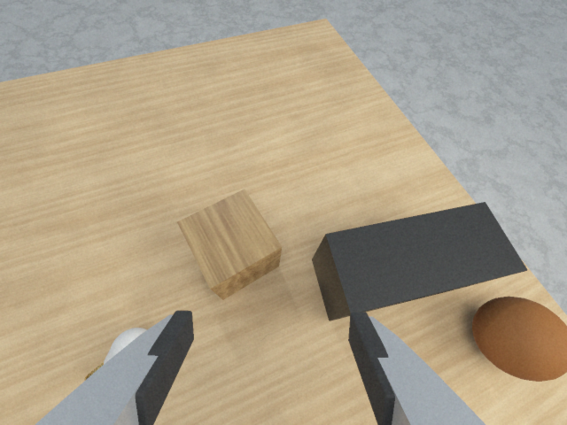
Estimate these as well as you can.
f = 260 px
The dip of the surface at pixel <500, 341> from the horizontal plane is 65 degrees.
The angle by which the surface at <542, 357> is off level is 35 degrees.
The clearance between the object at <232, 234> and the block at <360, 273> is 0.031 m.
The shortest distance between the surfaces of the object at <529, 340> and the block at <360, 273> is 0.013 m.
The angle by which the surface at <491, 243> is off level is 0 degrees.
